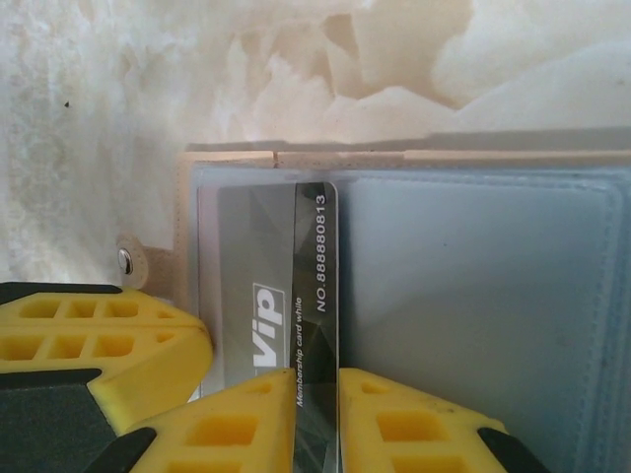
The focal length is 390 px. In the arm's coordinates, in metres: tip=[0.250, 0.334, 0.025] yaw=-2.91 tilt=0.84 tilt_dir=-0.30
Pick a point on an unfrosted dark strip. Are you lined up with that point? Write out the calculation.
Unfrosted dark strip: pixel (315, 256)
Spot straight below the gripper: (320, 385)
Gap right in the picture ≈ -0.002 m
Gap up in the picture ≈ 0.031 m
Picture right, in the arm's axes = (cos(yaw), sin(yaw)) = (cos(-2.91), sin(-2.91)) = (-0.973, -0.230)
Picture up, in the arm's axes = (-sin(yaw), cos(yaw)) = (0.230, -0.973)
Move = gap right · picture right + gap up · picture up = -0.002 · (-0.973, -0.230) + 0.031 · (0.230, -0.973) = (0.009, -0.030) m
New position = tip + move = (0.250, 0.334) + (0.009, -0.030) = (0.259, 0.304) m
Length of the move = √(0.009² + (-0.030)²) = 0.031 m
Lined up (within 0.02 m)? 0.031 ≥ 0.02, so no
